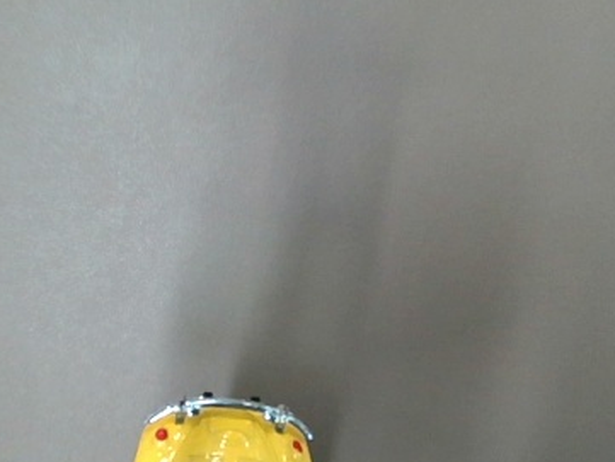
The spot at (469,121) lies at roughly 293 mm from the camera.
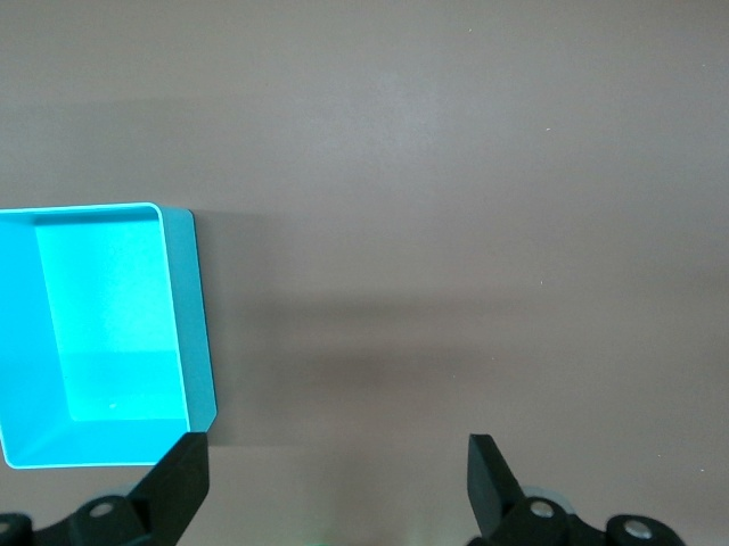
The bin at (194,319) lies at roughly 567 mm from the camera.
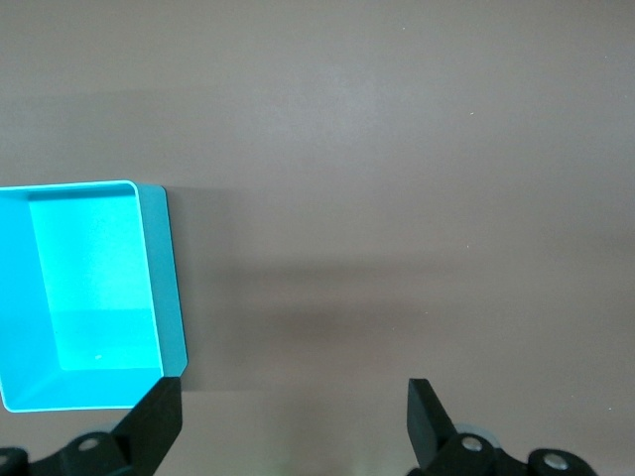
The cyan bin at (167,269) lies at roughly 573 mm from the camera.
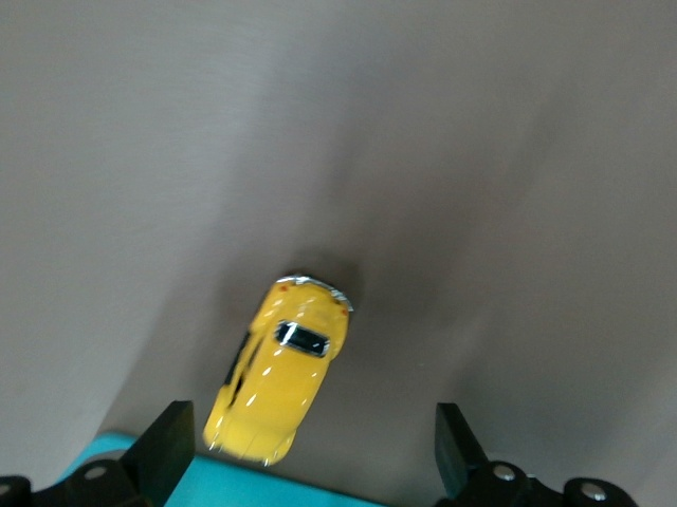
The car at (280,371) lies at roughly 190 mm from the camera.
